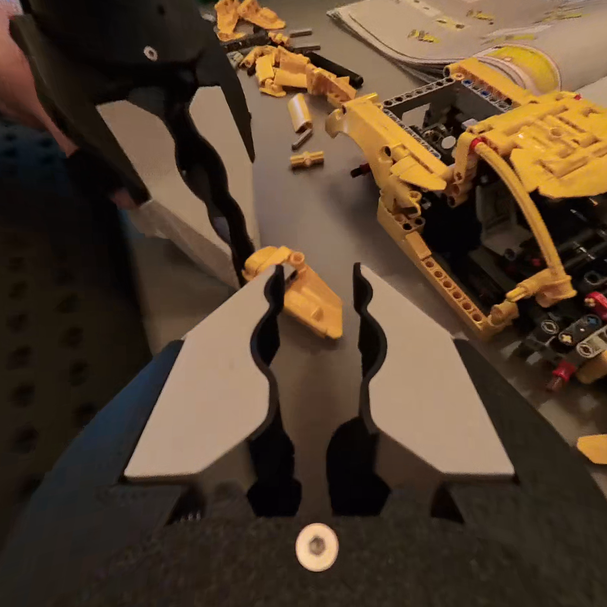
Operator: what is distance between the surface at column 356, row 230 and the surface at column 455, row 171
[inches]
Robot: I get 2.7 in.
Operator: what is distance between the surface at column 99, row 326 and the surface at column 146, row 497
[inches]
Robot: I get 5.7 in.
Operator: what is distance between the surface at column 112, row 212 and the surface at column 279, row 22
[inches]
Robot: I get 11.6 in.
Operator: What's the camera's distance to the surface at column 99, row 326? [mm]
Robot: It's about 183 mm away.
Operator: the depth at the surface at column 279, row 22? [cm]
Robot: Close to 37.9 cm.
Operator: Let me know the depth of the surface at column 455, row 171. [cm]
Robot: The depth is 17.4 cm.
